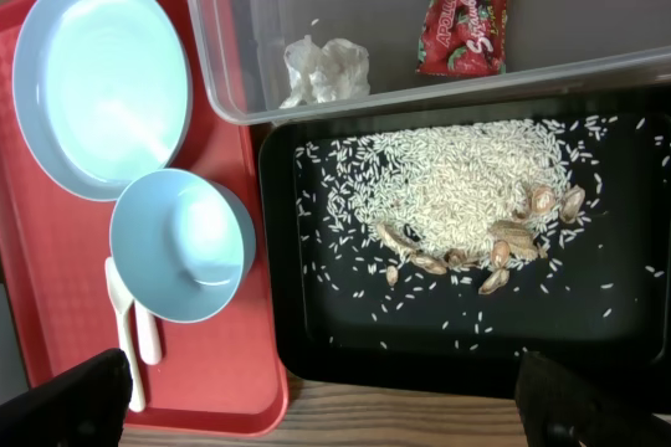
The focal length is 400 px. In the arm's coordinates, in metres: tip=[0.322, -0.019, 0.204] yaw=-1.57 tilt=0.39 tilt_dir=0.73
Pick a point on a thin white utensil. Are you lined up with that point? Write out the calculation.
Thin white utensil: at (123, 328)
Going straight down, the gripper lands at: (399, 231)
Gap right in the picture ≈ -0.258 m
Gap up in the picture ≈ -0.108 m
Picture right, in the arm's axes = (cos(yaw), sin(yaw)) = (cos(-1.57), sin(-1.57)) = (0.001, -1.000)
Picture up, in the arm's axes = (-sin(yaw), cos(yaw)) = (1.000, 0.001)
Move = gap right × picture right + gap up × picture up = -0.258 × (0.001, -1.000) + (-0.108) × (1.000, 0.001) = (-0.108, 0.258) m
Goal = tip + move = (0.322, -0.019) + (-0.108, 0.258) = (0.214, 0.239) m
Distance to move = √((-0.108)² + 0.258²) = 0.280 m
Lined up (within 0.02 m)? 0.280 ≥ 0.02, so no
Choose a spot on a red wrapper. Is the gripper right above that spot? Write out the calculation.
Red wrapper: at (464, 36)
Going straight down, the gripper lands at: (399, 231)
Gap right in the picture ≈ 0.038 m
Gap up in the picture ≈ 0.131 m
Picture right, in the arm's axes = (cos(yaw), sin(yaw)) = (cos(-1.57), sin(-1.57)) = (0.001, -1.000)
Picture up, in the arm's axes = (-sin(yaw), cos(yaw)) = (1.000, 0.001)
Move = gap right × picture right + gap up × picture up = 0.038 × (0.001, -1.000) + 0.131 × (1.000, 0.001) = (0.131, -0.038) m
Goal = tip + move = (0.322, -0.019) + (0.131, -0.038) = (0.453, -0.057) m
Distance to move = √(0.131² + (-0.038)²) = 0.136 m
Lined up (within 0.02 m)? 0.136 ≥ 0.02, so no
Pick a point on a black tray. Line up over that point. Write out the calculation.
Black tray: at (645, 352)
Going straight down, the gripper lands at: (399, 231)
Gap right in the picture ≈ 0.163 m
Gap up in the picture ≈ -0.072 m
Picture right, in the arm's axes = (cos(yaw), sin(yaw)) = (cos(-1.57), sin(-1.57)) = (0.001, -1.000)
Picture up, in the arm's axes = (-sin(yaw), cos(yaw)) = (1.000, 0.001)
Move = gap right × picture right + gap up × picture up = 0.163 × (0.001, -1.000) + (-0.072) × (1.000, 0.001) = (-0.072, -0.163) m
Goal = tip + move = (0.322, -0.019) + (-0.072, -0.163) = (0.250, -0.182) m
Distance to move = √((-0.072)² + (-0.163)²) = 0.178 m
Already lined up (within 0.02 m)? 0.178 ≥ 0.02, so no
